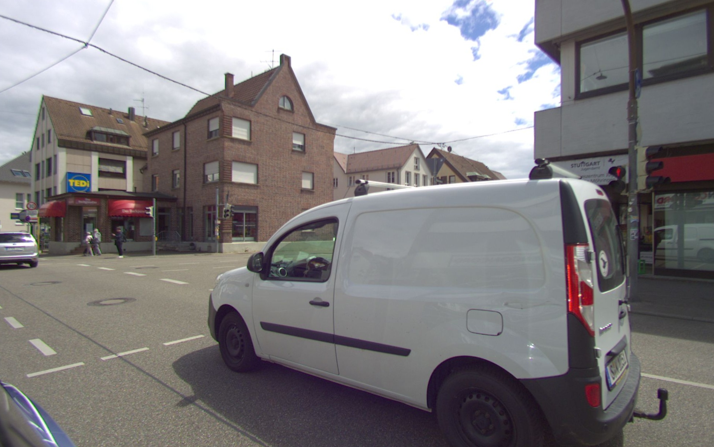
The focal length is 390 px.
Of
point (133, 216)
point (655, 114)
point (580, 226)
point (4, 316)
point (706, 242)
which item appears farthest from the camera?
point (133, 216)

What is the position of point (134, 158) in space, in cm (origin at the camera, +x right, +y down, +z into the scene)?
(-2448, -688, 4187)

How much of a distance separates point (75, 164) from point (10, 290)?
115ft

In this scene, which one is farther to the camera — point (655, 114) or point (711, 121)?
point (655, 114)

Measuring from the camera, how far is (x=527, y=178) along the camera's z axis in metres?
2.35

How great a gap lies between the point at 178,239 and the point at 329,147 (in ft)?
46.7

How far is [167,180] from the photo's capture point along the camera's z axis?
100 ft

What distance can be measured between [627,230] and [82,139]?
4774cm

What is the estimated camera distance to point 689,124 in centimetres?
996

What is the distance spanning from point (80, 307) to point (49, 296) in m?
1.91

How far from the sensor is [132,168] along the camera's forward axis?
41763 mm

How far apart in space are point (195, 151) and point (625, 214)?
2936 cm

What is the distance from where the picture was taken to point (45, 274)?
1331 cm

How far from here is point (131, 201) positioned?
27.4m

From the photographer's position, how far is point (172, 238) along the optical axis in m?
29.7

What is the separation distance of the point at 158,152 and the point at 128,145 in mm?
13383

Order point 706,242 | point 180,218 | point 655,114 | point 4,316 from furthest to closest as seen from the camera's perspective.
point 180,218
point 655,114
point 4,316
point 706,242

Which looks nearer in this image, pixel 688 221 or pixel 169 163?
pixel 688 221

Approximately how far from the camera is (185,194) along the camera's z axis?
28730mm

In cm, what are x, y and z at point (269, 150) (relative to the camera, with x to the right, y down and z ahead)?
(-646, -517, 2824)

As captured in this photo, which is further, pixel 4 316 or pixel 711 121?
pixel 711 121

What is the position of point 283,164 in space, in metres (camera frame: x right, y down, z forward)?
(-5.57, -4.33, 29.24)

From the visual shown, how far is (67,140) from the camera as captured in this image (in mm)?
37372
